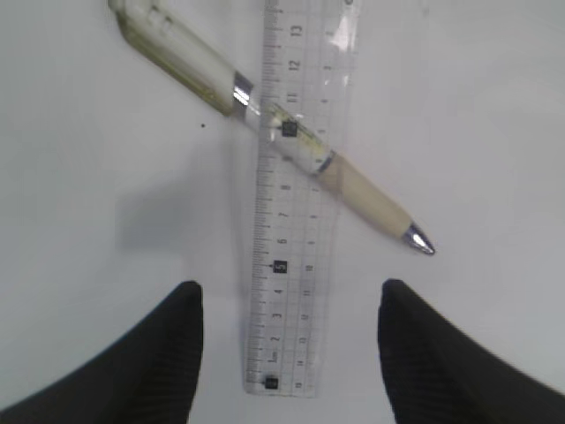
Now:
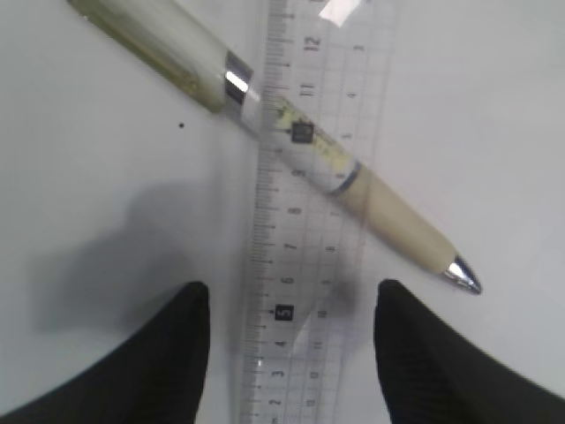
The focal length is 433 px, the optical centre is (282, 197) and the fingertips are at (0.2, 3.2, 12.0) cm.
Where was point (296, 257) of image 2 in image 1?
[288, 223]
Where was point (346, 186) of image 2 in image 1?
[323, 169]
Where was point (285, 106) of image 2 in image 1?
[277, 109]
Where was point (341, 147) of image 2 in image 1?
[318, 140]
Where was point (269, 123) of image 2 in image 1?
[266, 122]
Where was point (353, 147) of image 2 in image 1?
[327, 139]
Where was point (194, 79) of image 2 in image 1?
[212, 92]
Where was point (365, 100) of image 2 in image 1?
[335, 104]
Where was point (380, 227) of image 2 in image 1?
[351, 201]
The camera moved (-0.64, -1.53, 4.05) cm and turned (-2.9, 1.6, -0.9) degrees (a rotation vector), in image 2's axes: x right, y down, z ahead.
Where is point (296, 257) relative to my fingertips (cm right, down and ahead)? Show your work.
In image 1: (288, 223)
Lens distortion: small
With the camera's turn undone = (288, 223) rotated by (2.9, -1.6, 0.9) degrees = (276, 201)
Shift in y = 201 - 257 = -56 px
Pixels from centre = 201 - 197 = 4 px
Depth = (focal length × move down - pixels from centre × move ahead) / shift = (433 × (-1.53) - 4 × 4.05) / (-56) = (-662.49 - 16.2) / (-56) = -678.69 / (-56) = 12.1 cm
Right of the camera = (x - centre x) × depth / focal length = (296 - 282) × 12.1 / 433 = 0.4 cm
Down from the camera = (y - centre y) × depth / focal length = (257 - 197) × 12.1 / 433 = 1.7 cm
Offset = (right, down, depth) - fingertips = (0.4, 1.7, 12.1) - (0.2, 3.2, 12.0) = (0.2, -1.5, 0.1) cm
Between the fingers? maybe
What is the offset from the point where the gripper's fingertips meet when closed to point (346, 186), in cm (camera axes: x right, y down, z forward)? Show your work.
In image 1: (323, 169)
Lens distortion: small
With the camera's turn undone = (323, 169) rotated by (2.9, -1.6, 0.9) degrees = (312, 148)
Shift in y = 148 - 186 = -38 px
Pixels from centre = 148 - 197 = -49 px
Depth = (focal length × move down - pixels from centre × move ahead) / shift = (433 × (-1.53) - (-49) × 4.05) / (-38) = (-662.49 - (-198.45)) / (-38) = -464.04 / (-38) = 12.2 cm
Right of the camera = (x - centre x) × depth / focal length = (346 - 282) × 12.2 / 433 = 1.8 cm
Down from the camera = (y - centre y) × depth / focal length = (186 - 197) × 12.2 / 433 = -0.3 cm
Offset = (right, down, depth) - fingertips = (1.8, -0.3, 12.2) - (0.2, 3.2, 12.0) = (1.6, -3.5, 0.2) cm
Between the fingers? no
